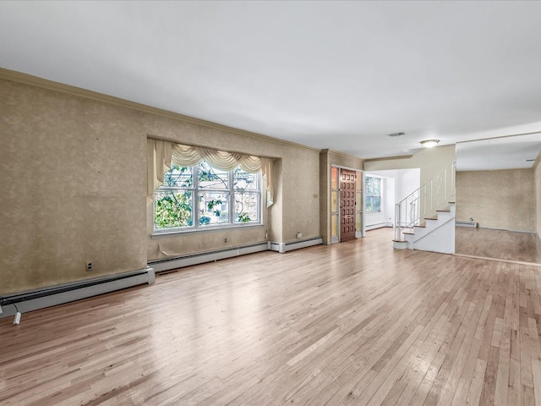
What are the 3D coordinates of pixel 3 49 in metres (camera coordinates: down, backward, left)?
(-1.47, -2.56, 2.55)

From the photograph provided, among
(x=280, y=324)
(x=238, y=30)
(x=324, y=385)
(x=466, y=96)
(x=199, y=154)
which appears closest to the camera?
(x=324, y=385)

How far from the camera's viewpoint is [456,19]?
2.06 m

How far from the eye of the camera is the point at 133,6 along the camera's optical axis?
77.4 inches

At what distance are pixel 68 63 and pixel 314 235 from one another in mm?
6289

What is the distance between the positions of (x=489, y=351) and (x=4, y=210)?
508 centimetres

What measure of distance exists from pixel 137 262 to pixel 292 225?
3.77 meters

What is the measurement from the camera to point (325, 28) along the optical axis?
2197mm

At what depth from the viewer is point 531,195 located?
9.70m

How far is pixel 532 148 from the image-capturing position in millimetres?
6633

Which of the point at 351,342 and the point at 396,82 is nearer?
the point at 351,342

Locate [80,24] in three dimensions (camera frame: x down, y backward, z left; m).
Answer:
(-1.45, -2.18, 1.54)

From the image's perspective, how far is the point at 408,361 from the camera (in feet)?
7.08

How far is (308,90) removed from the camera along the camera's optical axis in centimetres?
346

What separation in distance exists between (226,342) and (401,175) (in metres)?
11.1

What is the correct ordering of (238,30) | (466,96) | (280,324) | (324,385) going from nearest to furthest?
(324,385), (238,30), (280,324), (466,96)

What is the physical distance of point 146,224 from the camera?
4266mm

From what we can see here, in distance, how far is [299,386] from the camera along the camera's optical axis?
187 centimetres

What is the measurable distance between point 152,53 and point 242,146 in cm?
308

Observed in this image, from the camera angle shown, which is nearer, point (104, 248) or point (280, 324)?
point (280, 324)

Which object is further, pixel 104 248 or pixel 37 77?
pixel 104 248

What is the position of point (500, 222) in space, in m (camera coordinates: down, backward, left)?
(0.76, -10.23, -8.81)

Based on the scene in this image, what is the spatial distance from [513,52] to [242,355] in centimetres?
371
